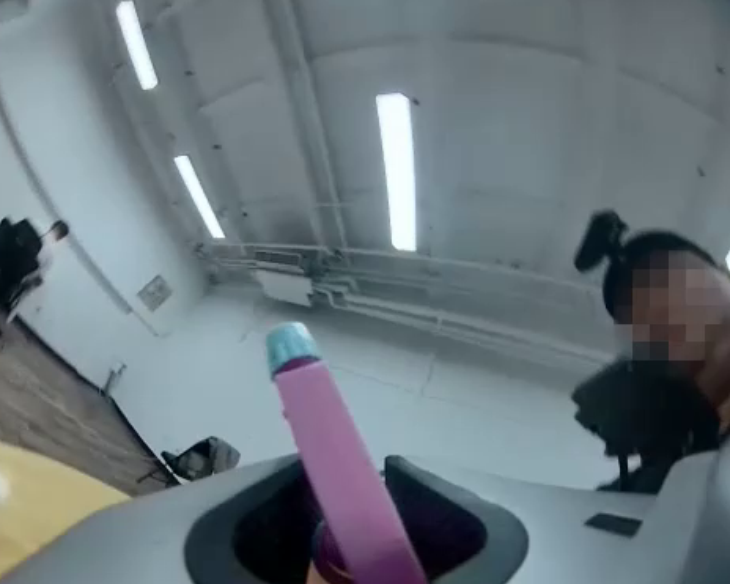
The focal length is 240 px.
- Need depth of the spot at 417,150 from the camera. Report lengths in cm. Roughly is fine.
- 252 cm
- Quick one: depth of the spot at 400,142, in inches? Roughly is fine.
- 69 in
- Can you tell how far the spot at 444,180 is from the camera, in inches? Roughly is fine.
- 104 in
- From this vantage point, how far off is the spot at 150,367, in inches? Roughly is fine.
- 125 in
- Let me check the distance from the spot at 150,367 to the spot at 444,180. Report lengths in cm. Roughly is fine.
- 542 cm
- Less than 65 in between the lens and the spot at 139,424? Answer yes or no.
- no
